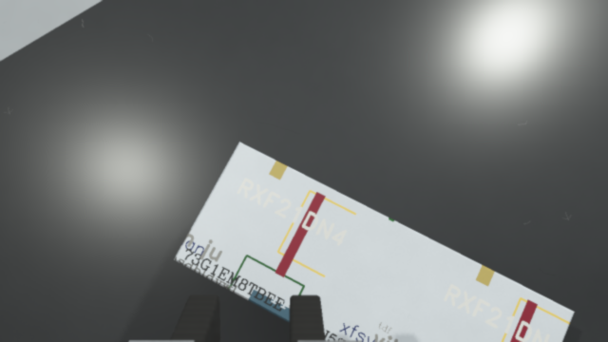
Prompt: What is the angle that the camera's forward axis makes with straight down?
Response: 11 degrees.

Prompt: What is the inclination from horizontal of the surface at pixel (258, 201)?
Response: 0 degrees.

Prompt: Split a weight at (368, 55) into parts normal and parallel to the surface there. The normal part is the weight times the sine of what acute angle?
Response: 90 degrees.

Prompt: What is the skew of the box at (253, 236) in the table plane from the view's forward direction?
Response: 58 degrees.

